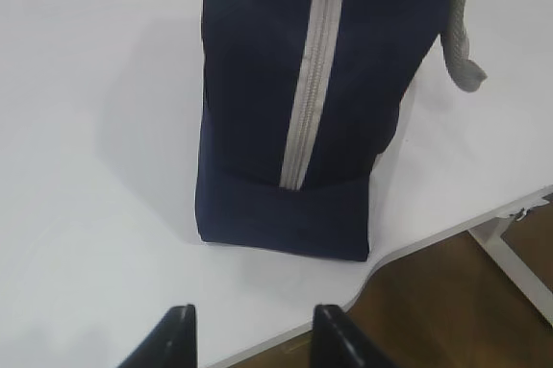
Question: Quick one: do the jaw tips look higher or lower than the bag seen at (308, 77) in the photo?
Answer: lower

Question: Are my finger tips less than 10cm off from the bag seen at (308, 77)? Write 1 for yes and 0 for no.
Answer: 0

